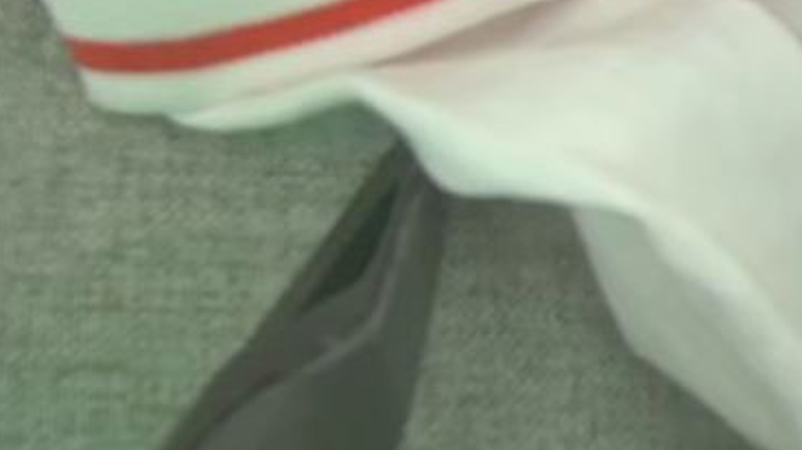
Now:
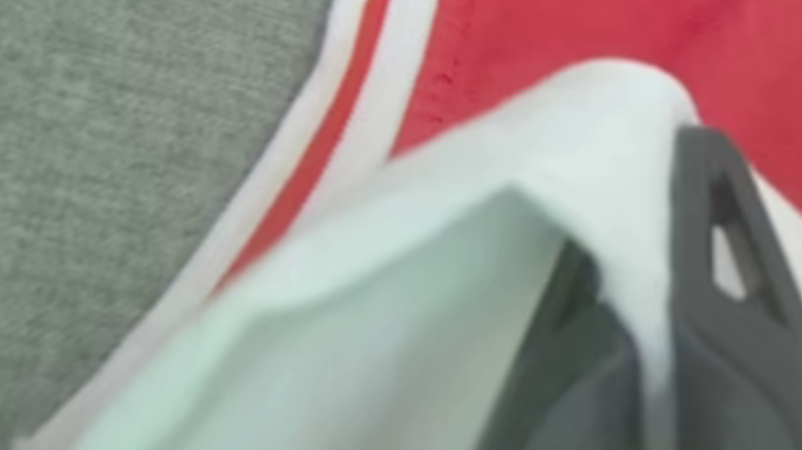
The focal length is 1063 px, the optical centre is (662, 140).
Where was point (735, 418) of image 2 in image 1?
on the gripper
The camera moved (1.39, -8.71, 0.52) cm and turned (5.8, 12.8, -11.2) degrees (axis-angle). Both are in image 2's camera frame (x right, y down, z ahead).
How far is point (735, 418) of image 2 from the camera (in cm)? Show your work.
Same point in image 1: it moves with the camera, so can't triangulate
Depth by eye ≈ 7.4 cm
